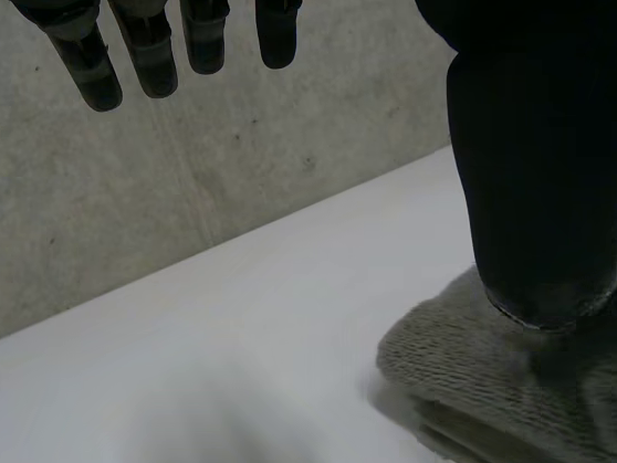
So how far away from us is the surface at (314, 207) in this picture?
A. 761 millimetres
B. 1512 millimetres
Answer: A
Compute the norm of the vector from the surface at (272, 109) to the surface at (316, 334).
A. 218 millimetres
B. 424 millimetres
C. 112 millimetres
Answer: B
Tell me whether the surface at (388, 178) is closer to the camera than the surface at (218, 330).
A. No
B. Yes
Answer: A
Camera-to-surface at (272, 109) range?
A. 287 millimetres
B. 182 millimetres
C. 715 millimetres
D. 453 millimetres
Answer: C
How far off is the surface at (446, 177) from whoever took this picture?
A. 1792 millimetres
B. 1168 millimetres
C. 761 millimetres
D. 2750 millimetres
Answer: C
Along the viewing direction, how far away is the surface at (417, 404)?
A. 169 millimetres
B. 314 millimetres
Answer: B
